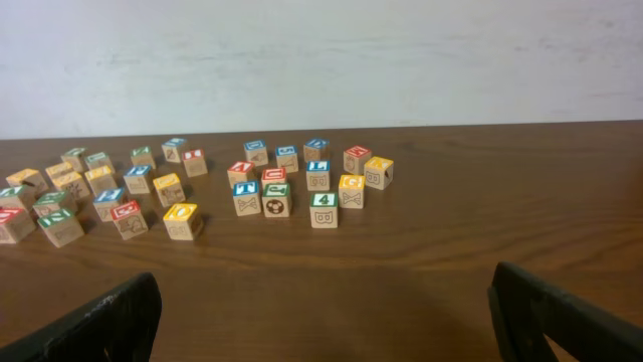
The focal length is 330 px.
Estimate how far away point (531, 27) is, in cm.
51.7
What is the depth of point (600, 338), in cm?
5.9
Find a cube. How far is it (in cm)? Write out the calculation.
Pixel: (378, 167)
Edges: (379, 157), (379, 188)
Size in the image = 188 - 157 = 31 px
True size: about 4.2 cm
Distance = focal length * true size / size in the image = 330 * 4.2 / 31 = 44.7 cm
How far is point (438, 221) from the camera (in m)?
0.375
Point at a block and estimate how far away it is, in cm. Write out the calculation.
Pixel: (182, 219)
Edges: (164, 221), (202, 221)
Size in the image = 202 - 164 = 38 px
True size: about 4.1 cm
Distance = focal length * true size / size in the image = 330 * 4.1 / 38 = 35.6 cm
